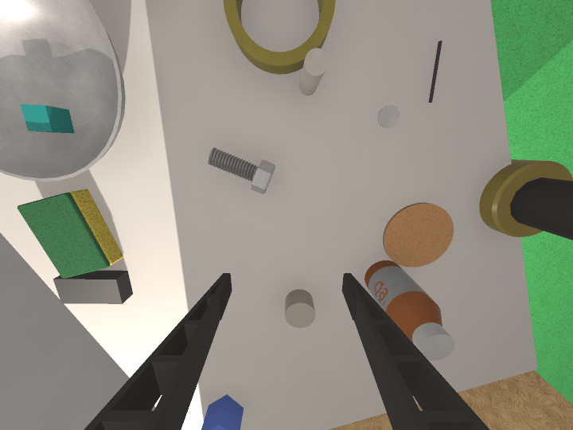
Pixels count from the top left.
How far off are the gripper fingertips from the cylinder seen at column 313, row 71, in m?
0.168
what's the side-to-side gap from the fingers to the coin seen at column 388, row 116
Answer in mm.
right 111
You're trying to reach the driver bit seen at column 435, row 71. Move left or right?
right
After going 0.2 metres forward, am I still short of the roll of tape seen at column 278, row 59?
no
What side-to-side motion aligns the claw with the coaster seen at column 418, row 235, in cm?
right 16.7
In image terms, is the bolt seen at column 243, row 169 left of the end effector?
yes
